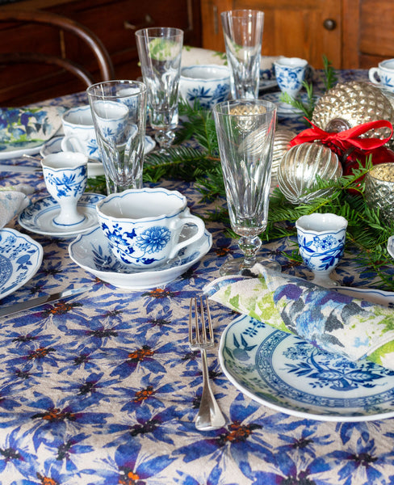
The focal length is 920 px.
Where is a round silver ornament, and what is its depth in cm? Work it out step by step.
Location: (307, 171)
Opposite edges: (282, 191), (331, 151)
Span in pixels = √((331 − 282)² + (191 − 151)²) = 63 px
Actual span ≈ 7.5 cm
Distance = focal length × actual span ÷ span in pixels = 920 × 7.5 ÷ 63 = 109.5 cm
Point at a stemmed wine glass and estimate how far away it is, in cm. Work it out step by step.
Location: (245, 170)
Opposite edges: (244, 271), (245, 99)
Span in pixels = √((245 − 244)² + (271 − 99)²) = 172 px
Actual span ≈ 17.9 cm
Distance = focal length × actual span ÷ span in pixels = 920 × 17.9 ÷ 172 = 95.7 cm
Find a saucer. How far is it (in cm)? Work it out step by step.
Location: (130, 277)
Opposite edges: (73, 261), (204, 255)
Span in pixels = √((204 − 73)² + (261 − 255)²) = 131 px
Actual span ≈ 14.5 cm
Distance = focal length × actual span ÷ span in pixels = 920 × 14.5 ÷ 131 = 101.8 cm
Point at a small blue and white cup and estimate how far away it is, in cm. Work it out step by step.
Location: (147, 225)
Opposite edges: (98, 221), (204, 229)
Span in pixels = √((204 − 98)² + (229 − 221)²) = 106 px
Actual span ≈ 11.4 cm
Distance = focal length × actual span ÷ span in pixels = 920 × 11.4 ÷ 106 = 98.9 cm
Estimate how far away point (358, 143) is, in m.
1.108
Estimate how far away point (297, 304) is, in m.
0.881
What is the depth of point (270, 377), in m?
0.836
